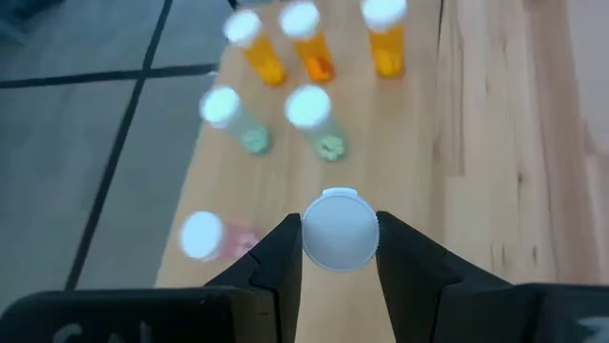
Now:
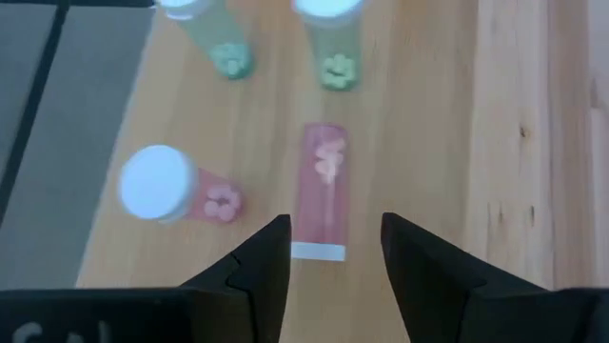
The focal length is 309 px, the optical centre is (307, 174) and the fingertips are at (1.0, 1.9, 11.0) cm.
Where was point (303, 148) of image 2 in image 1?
[306, 204]
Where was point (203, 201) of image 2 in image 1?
[233, 246]
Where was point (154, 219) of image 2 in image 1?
[201, 258]
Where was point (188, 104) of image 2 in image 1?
[226, 174]
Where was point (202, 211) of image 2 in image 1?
[233, 253]
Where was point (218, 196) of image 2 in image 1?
[244, 241]
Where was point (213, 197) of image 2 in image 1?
[241, 242]
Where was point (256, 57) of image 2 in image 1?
[273, 137]
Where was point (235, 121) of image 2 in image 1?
[258, 185]
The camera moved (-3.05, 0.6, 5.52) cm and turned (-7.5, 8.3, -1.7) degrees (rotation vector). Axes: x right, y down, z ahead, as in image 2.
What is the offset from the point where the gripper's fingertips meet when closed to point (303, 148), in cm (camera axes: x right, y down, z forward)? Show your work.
Same point in image 1: (306, 204)
Lens distortion: small
Corrected for the turn = (306, 204) rotated by (7.5, -8.3, 1.7) degrees = (261, 163)
Parallax in x = 261 - 303 = -42 px
Pixels from centre = 261 - 307 = -46 px
Depth = (focal length * move right - pixels from centre * move ahead) / parallax = (309 * (-3.05) - (-46) * 5.52) / (-42) = (-942.45 - (-253.92)) / (-42) = -688.53 / (-42) = 16.4 cm
Right of the camera = (x - centre x) * depth / focal length = (303 - 307) * 16.4 / 309 = -0.2 cm
Down from the camera = (y - centre y) * depth / focal length = (148 - 174) * 16.4 / 309 = -1.4 cm
Offset = (right, down, depth) - fingertips = (-0.2, -1.4, 16.4) - (1.0, 1.9, 11.0) = (-1.2, -3.3, 5.4) cm
Would closing now pinch that exact spot? no
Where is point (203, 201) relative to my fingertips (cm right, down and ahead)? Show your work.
Same point in image 1: (233, 246)
Lens distortion: small
Corrected for the turn = (233, 246) rotated by (7.5, -8.3, 1.7) degrees = (184, 204)
Parallax in x = 184 - 203 = -19 px
Pixels from centre = 184 - 307 = -123 px
Depth = (focal length * move right - pixels from centre * move ahead) / parallax = (309 * (-3.05) - (-123) * 5.52) / (-19) = (-942.45 - (-678.96)) / (-19) = -263.49 / (-19) = 13.9 cm
Right of the camera = (x - centre x) * depth / focal length = (203 - 307) * 13.9 / 309 = -4.7 cm
Down from the camera = (y - centre y) * depth / focal length = (201 - 174) * 13.9 / 309 = 1.2 cm
Offset = (right, down, depth) - fingertips = (-4.7, 1.2, 13.9) - (1.0, 1.9, 11.0) = (-5.7, -0.7, 2.9) cm
Would closing now pinch that exact spot? no
